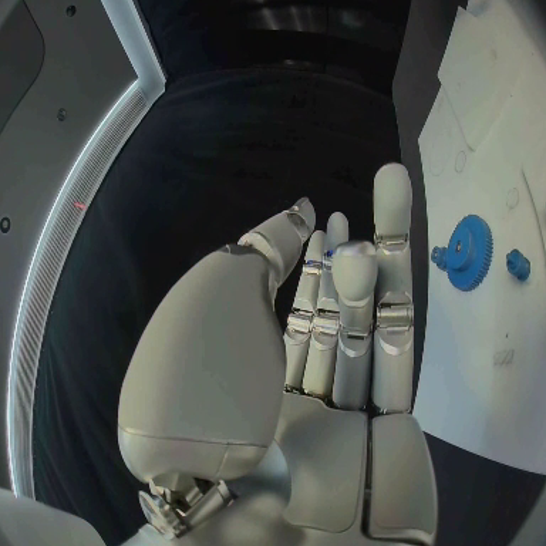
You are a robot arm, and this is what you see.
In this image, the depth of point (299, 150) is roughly 72.1cm.
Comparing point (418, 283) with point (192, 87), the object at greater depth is point (192, 87).
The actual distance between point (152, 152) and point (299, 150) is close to 82.9cm.
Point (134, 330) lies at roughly 60.8cm from the camera.
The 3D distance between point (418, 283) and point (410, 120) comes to 30.8cm.
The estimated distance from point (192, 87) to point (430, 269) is 154.6cm.
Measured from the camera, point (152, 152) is 90.9cm away.
